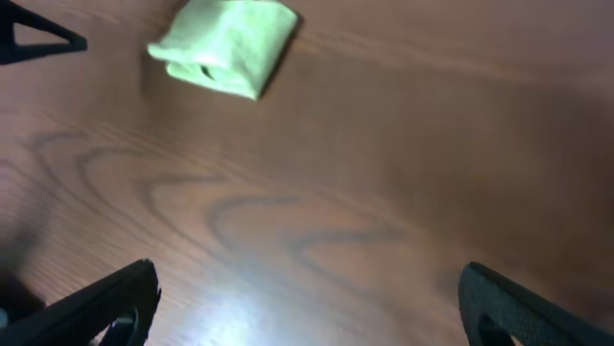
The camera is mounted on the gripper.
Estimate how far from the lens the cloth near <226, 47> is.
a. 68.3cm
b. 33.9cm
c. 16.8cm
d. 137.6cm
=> b.
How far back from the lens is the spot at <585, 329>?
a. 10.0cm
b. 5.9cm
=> b.
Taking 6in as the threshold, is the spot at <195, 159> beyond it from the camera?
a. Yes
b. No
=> a.
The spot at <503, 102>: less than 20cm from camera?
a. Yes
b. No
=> b.
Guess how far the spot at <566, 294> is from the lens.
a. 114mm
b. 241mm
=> b.
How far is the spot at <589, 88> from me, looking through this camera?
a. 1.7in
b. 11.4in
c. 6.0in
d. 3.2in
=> b.
